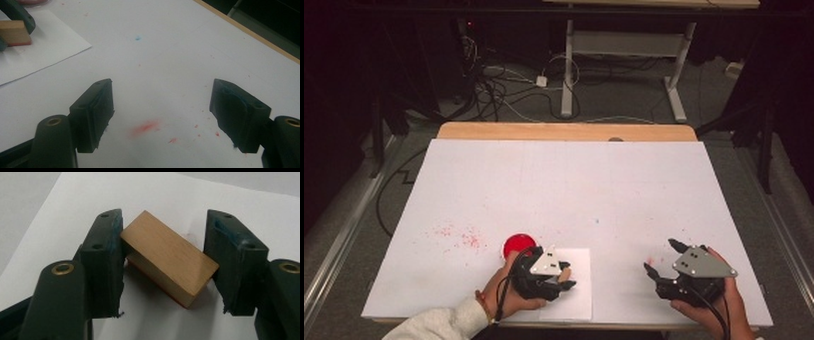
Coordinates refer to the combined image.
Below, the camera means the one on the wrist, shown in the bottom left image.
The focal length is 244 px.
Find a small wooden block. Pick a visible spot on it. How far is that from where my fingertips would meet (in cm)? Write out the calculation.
Where the fingertips would meet: pixel (163, 236), depth ≈ 10.8 cm
Small wooden block: pixel (168, 257), depth ≈ 8.3 cm
Forward = object depth − fingertip depth = 8.3 − 10.8 = -2.5 cm
Right of the fingertips ≈ 0.1 cm
Down from the fingertips ≈ 0.8 cm
Total distance = √(forward² + right² + down²) = √((-2.5)² + 0.1² + 0.8²) = 2.6 cm
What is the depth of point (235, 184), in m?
0.13
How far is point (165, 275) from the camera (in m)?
0.08
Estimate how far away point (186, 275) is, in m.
0.08
